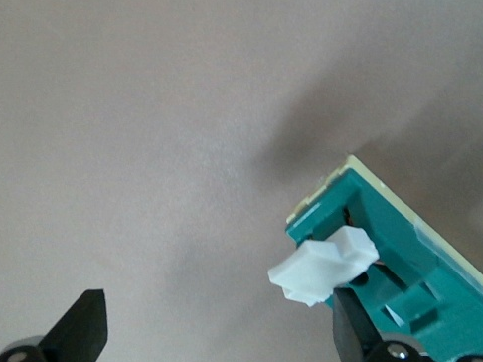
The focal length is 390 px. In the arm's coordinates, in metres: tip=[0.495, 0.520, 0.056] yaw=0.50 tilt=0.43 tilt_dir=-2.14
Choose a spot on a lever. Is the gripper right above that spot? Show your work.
Lever: pixel (321, 270)
Spot straight below the gripper: (262, 231)
Gap right in the image ~ 0.042 m
Gap up in the image ~ 0.020 m (as if seen from straight overhead; perspective puts the point's pixel below the landing spot)
Image right, in the arm's axes = (cos(yaw), sin(yaw)) = (cos(0.50), sin(0.50)) = (0.878, 0.479)
Image up, in the arm's axes = (-sin(yaw), cos(yaw)) = (-0.479, 0.878)
Move = gap right * image right + gap up * image up = 0.042 * (0.878, 0.479) + 0.020 * (-0.479, 0.878) = (0.027, 0.038) m
New position = tip + move = (0.495, 0.520) + (0.027, 0.038) = (0.522, 0.558) m
Distance to move = sqrt(0.027**2 + 0.038**2) = 0.047 m
Lined up (within 0.02 m)? 0.047 >= 0.02, so no
